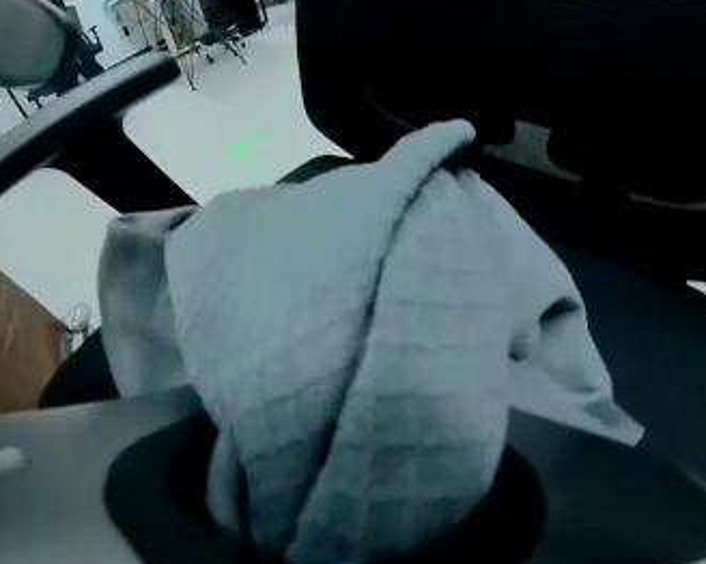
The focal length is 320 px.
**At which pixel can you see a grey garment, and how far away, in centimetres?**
<364, 311>, 7.4 centimeters

